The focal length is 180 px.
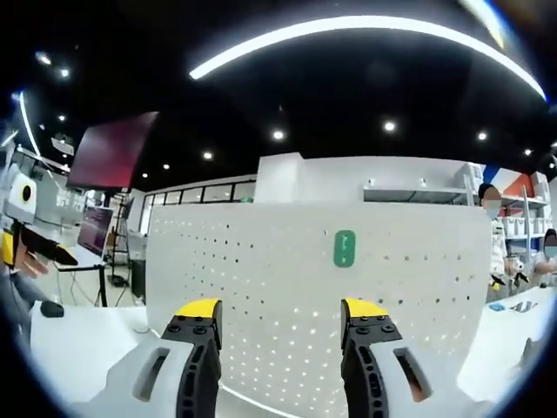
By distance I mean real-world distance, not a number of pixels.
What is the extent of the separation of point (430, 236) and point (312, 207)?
6.16 inches

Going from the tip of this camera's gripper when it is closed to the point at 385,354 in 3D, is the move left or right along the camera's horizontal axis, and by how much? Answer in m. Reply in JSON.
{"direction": "right", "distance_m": 0.026}

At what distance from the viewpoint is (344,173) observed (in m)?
2.70

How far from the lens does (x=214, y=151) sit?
353.4 centimetres

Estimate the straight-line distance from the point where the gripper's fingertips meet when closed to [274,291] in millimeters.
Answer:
117

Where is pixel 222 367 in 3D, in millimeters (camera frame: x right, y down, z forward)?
(-109, 282, 243)

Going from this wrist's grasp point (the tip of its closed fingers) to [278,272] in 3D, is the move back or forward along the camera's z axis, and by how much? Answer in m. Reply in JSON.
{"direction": "forward", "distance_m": 0.109}

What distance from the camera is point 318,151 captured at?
298.0 centimetres

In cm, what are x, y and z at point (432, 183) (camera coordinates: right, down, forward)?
(228.0, -48.4, 204.2)

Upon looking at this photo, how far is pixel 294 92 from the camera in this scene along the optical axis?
202.7 centimetres

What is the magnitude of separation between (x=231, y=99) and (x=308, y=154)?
5.286ft

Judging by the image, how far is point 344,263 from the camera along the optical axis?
0.20 meters

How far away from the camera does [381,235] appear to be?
0.627 feet

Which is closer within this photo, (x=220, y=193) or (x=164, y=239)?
(x=164, y=239)

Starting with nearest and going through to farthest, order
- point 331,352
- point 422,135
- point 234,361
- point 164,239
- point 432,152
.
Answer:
point 331,352 → point 234,361 → point 164,239 → point 422,135 → point 432,152

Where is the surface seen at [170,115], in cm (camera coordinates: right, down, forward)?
(-196.1, -177.0, 246.6)

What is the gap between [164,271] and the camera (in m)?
0.35

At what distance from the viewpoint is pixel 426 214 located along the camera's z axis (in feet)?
0.56

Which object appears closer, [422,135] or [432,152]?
[422,135]

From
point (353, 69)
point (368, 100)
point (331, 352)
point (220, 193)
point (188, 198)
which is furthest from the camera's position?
point (188, 198)

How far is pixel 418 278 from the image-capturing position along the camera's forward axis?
160 millimetres

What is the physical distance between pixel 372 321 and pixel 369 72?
7.775 ft

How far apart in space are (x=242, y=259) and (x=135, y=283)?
2736 millimetres

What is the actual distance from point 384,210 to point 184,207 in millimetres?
363

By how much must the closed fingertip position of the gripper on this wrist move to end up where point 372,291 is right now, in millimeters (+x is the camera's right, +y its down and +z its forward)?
(94, 32, 54)

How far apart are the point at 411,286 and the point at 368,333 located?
153 mm

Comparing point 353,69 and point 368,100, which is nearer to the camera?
point 353,69
